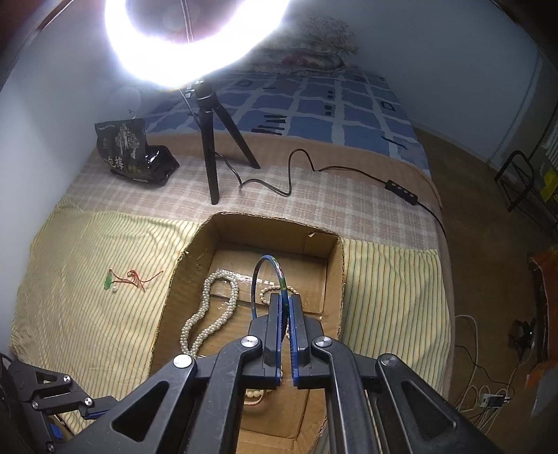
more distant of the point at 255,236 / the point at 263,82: the point at 263,82
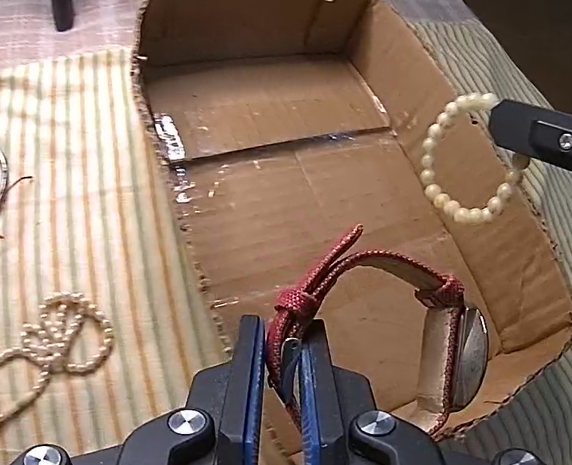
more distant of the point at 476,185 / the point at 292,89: the point at 292,89
